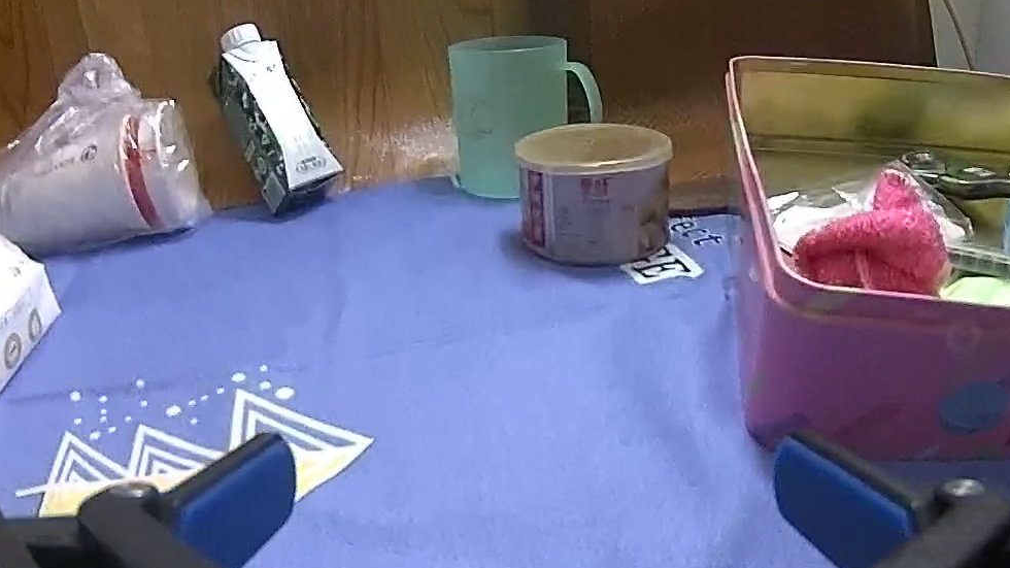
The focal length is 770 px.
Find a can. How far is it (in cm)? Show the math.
Pixel: (593, 193)
Edges: (519, 194), (669, 194)
Span in the image = 669 − 519 = 150 px
Actual span ≈ 7.6 cm
Depth = focal length × actual span ÷ span in the image = 770 × 7.6 ÷ 150 = 39.0 cm
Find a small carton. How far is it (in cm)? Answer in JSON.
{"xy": [275, 129], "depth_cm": 47.2}
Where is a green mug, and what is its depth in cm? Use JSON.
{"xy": [512, 114], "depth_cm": 47.4}
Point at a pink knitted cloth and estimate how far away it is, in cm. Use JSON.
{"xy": [867, 248], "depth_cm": 29.0}
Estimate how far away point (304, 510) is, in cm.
24.0
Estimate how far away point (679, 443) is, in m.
0.26
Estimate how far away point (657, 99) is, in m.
0.57
